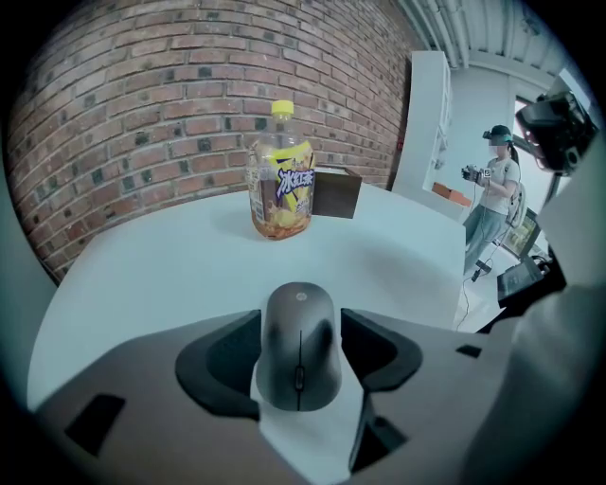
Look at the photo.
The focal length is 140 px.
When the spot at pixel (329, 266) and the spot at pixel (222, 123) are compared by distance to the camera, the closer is the spot at pixel (329, 266).
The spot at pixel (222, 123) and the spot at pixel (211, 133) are 46 mm apart.
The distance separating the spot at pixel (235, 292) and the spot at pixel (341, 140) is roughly 787 mm.
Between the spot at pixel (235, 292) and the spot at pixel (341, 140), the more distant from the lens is the spot at pixel (341, 140).
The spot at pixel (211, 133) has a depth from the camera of 327 mm.
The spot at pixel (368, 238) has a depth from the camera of 261 mm.
